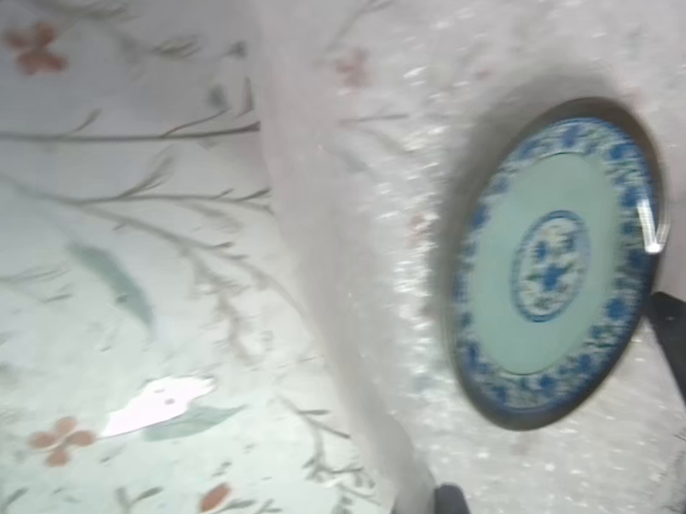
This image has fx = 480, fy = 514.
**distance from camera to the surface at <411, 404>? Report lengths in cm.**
It's 21.0 cm away.

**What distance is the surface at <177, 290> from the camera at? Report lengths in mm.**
Approximately 162 mm.

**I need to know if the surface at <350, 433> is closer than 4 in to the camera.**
no

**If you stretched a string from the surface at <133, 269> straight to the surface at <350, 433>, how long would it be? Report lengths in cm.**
Approximately 9.9 cm.

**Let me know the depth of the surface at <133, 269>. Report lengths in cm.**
Roughly 15.6 cm from the viewpoint.

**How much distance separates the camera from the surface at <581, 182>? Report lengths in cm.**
Depth: 21.2 cm.

